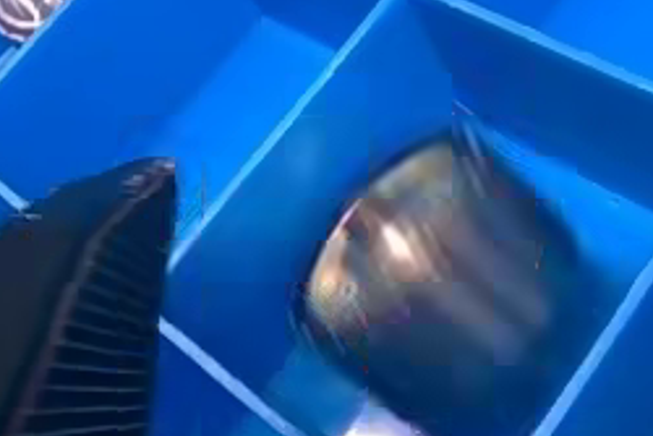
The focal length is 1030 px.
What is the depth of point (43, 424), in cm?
6.6
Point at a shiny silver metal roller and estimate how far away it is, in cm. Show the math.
Pixel: (437, 272)
Opposite edges: (348, 206), (556, 372)
Size in the image = √((556 - 348)² + (372 - 206)²) = 266 px
Actual size ≈ 3.4 cm
Depth = focal length · actual size / size in the image = 1030 · 3.4 / 266 = 13.2 cm
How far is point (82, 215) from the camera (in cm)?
8.5
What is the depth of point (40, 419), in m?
0.065
